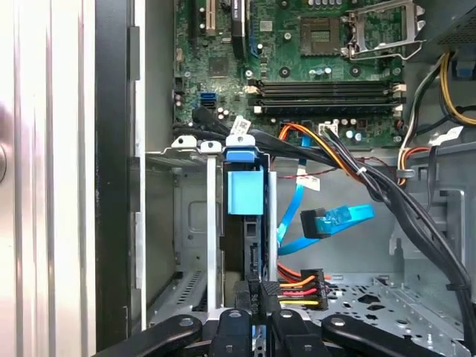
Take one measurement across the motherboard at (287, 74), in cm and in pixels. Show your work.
True size ≈ 24.2 cm
Endpoints: (175, 74), (401, 74)
Size in the image = 401 - 175 = 226 px
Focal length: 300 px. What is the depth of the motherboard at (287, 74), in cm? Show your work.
Distance = focal length * true size / size in the image = 300 * 24.2 / 226 = 32.1 cm
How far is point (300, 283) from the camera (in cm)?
17.6
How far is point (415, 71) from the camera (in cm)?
31.8
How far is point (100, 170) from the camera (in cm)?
16.4
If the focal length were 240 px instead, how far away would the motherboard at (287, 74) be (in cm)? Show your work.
Distance = focal length * true size / size in the image = 240 * 24.2 / 226 = 25.7 cm
